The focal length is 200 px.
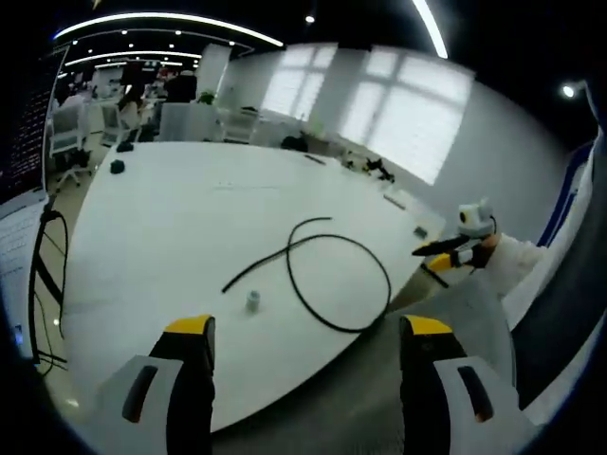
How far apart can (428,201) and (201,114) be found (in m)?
2.53

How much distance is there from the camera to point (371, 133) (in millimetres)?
2453

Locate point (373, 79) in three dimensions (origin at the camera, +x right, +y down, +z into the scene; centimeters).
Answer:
(96.6, -215.6, 218.1)

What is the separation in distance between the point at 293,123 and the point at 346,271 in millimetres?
3480

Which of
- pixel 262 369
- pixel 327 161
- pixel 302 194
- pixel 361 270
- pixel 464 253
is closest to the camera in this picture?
pixel 262 369

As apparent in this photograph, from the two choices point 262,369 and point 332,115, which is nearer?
point 262,369

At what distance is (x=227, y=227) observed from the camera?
1.525 ft

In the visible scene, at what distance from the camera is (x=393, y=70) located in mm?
1949

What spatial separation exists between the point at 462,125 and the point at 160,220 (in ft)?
9.16

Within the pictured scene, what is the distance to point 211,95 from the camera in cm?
257.7

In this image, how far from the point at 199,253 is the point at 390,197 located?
4.261 ft

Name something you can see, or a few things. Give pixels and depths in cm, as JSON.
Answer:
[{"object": "table", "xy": [151, 219], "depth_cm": 37.4}]

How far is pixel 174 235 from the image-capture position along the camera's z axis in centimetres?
36.9

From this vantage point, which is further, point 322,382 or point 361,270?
point 361,270

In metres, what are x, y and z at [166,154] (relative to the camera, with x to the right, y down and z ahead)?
(-0.623, -0.330, 0.694)

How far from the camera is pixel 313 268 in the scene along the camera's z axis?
0.45 meters

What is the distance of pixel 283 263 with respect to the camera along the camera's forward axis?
434 mm

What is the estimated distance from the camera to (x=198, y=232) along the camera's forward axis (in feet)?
1.34
